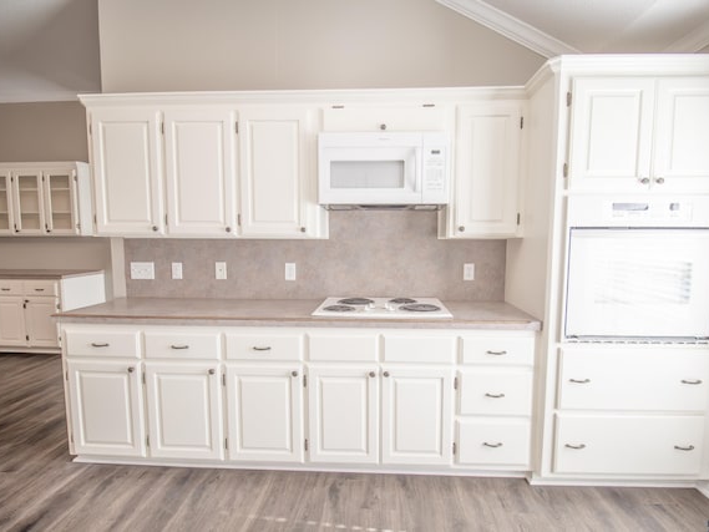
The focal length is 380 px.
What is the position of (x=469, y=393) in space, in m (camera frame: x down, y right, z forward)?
(0.69, 0.62, 2.02)

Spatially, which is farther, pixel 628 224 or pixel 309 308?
pixel 309 308

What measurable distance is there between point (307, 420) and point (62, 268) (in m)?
4.32

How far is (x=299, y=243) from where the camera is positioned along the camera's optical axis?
2.64 m

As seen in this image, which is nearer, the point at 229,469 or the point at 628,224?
the point at 628,224

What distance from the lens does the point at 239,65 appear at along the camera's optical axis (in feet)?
8.47

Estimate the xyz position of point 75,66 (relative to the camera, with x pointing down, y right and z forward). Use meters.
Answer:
(-2.04, -2.86, 3.93)

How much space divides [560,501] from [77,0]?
15.5 feet

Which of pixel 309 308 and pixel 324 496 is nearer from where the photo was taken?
pixel 324 496

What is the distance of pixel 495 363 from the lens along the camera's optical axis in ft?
6.58

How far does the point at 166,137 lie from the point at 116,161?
1.17 ft

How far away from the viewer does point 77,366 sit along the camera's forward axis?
219 cm

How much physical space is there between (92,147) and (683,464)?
3.82 m

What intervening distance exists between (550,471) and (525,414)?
0.33 m

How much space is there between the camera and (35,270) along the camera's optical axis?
4488 mm

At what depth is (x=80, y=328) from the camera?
7.13 ft

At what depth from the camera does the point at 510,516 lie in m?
1.82

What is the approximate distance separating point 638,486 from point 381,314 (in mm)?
1681

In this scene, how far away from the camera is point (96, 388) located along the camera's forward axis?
86.3 inches

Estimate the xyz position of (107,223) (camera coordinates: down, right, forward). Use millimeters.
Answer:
(-268, -1557, 2417)

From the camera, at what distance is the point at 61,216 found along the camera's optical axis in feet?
14.5
